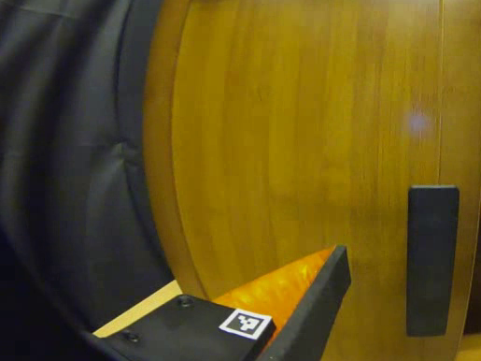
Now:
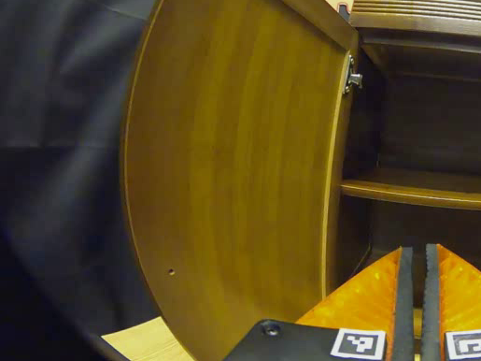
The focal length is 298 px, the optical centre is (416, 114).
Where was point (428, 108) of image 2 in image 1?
hidden
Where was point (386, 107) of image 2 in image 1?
hidden
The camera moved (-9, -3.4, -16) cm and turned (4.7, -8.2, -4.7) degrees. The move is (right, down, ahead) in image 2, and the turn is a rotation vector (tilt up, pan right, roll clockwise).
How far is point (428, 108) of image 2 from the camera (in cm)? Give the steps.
Match in image 1: hidden, so can't triangulate
Depth ~ 70.6 cm
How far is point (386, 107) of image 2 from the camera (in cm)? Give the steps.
Match in image 1: hidden, so can't triangulate
Depth ~ 70.9 cm
